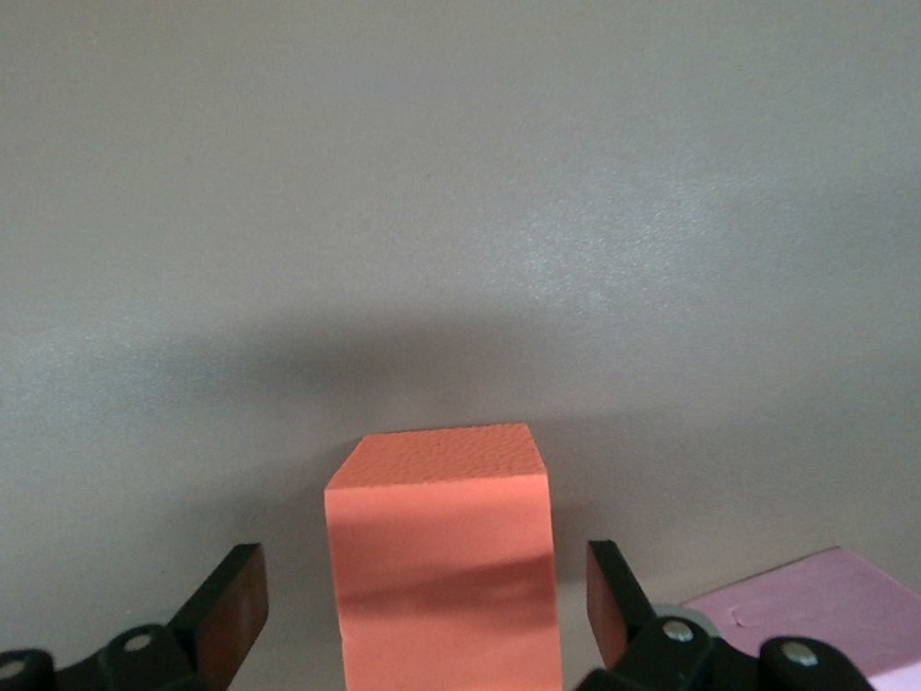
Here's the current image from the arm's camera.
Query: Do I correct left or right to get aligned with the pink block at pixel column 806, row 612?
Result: Right, I think.
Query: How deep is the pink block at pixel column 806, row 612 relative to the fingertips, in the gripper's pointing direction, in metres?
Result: Looks like 0.009 m.
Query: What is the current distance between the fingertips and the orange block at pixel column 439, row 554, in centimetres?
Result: 1.8 cm.
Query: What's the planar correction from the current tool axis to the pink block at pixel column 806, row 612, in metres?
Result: Shift 0.121 m to the right and 0.027 m down.
